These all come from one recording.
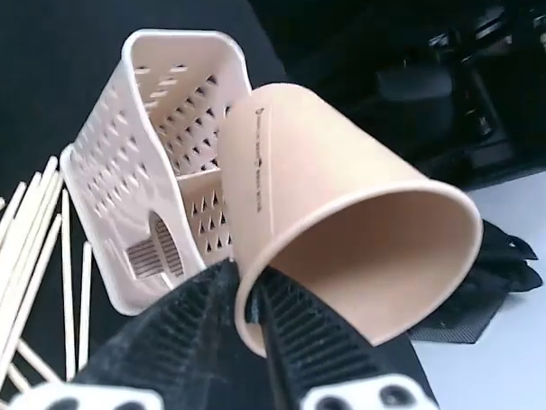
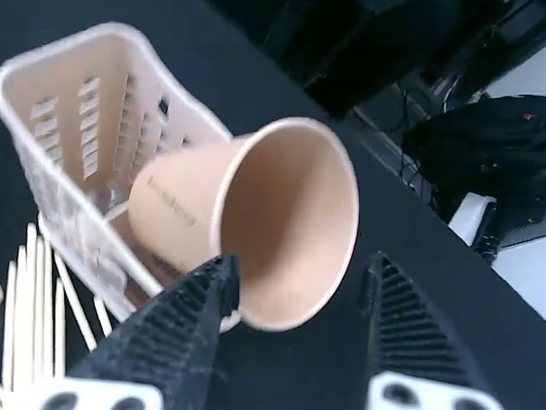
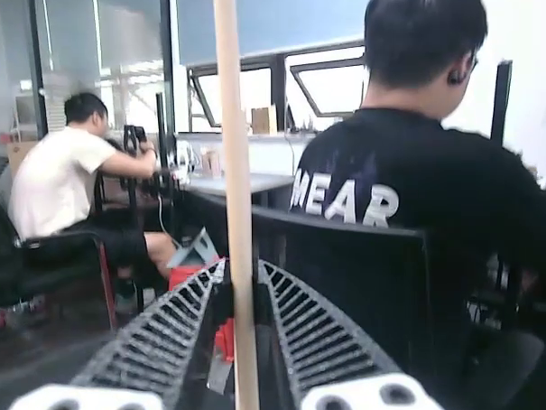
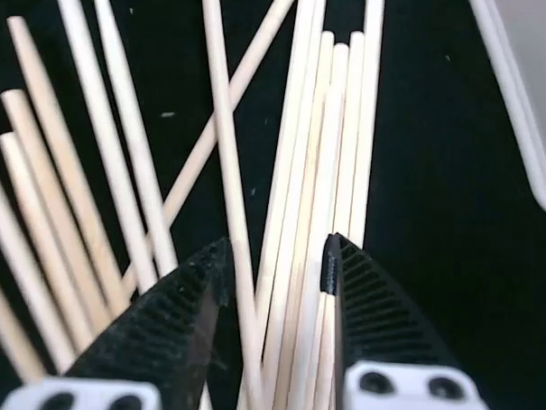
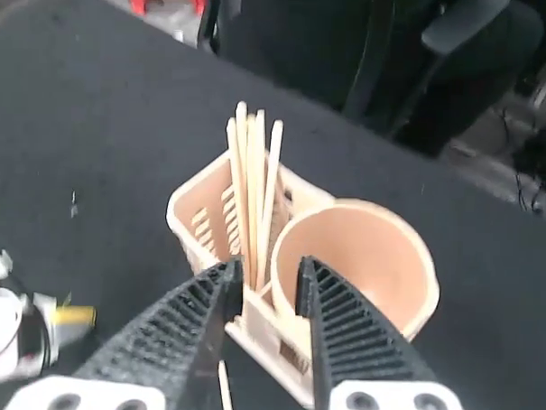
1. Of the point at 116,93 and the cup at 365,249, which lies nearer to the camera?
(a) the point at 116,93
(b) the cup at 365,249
(b)
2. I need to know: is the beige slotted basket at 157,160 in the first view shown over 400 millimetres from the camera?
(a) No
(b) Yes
(a)
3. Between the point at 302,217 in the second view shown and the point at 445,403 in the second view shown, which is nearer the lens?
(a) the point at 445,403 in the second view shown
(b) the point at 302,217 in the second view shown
(a)
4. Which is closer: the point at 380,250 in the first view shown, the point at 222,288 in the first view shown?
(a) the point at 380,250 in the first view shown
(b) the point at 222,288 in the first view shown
(b)
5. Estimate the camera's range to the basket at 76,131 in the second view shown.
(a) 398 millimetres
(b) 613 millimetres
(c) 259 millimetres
(c)
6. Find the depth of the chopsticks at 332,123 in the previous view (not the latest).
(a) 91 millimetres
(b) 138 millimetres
(b)
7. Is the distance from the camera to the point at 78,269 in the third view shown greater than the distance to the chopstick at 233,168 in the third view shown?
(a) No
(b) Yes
(b)
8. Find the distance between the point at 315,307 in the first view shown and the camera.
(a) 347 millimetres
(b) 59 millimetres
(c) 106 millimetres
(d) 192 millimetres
(c)
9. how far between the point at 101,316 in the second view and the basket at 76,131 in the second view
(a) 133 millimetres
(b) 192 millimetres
(a)
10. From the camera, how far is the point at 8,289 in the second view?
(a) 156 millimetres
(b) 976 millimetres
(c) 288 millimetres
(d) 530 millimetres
(c)
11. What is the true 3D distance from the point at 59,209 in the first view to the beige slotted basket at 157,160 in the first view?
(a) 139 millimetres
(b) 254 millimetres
(a)
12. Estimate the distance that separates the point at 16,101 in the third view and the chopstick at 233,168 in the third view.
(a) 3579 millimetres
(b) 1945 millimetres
(a)
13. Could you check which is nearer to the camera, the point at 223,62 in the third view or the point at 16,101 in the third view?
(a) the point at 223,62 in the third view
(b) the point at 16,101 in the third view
(a)
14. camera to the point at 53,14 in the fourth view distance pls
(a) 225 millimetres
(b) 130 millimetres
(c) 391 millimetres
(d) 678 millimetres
(b)
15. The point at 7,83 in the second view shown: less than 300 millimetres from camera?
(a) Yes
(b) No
(a)
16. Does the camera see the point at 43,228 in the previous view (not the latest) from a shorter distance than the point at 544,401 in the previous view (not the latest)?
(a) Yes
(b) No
(a)
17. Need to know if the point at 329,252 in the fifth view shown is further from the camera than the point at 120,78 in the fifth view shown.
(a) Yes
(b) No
(b)
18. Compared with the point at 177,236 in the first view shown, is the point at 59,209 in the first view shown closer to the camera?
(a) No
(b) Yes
(a)
